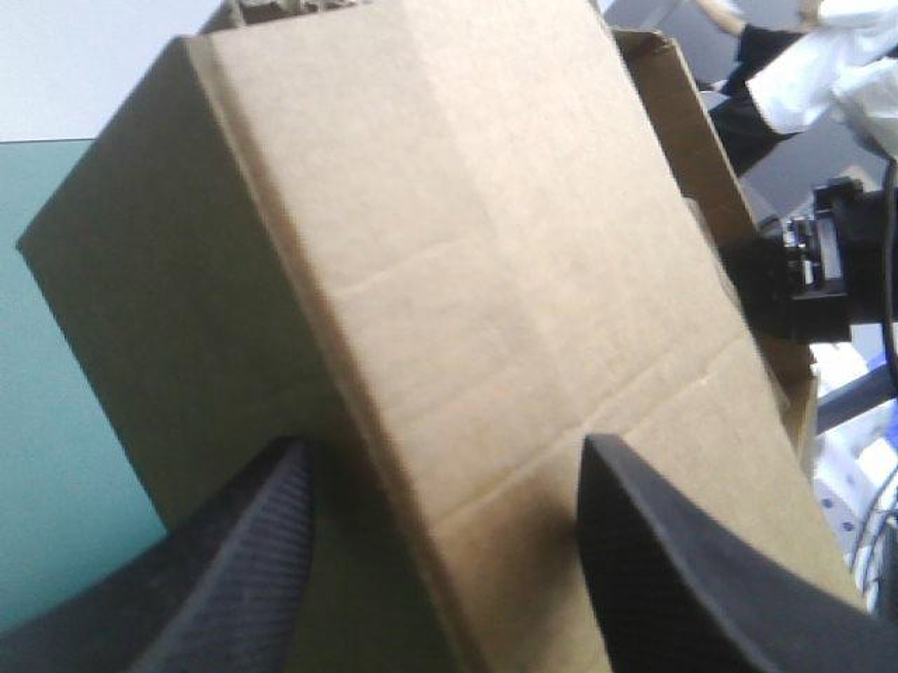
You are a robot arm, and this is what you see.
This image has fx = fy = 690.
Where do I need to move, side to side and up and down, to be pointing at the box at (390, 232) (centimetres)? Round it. Go 1 cm left and 4 cm up.
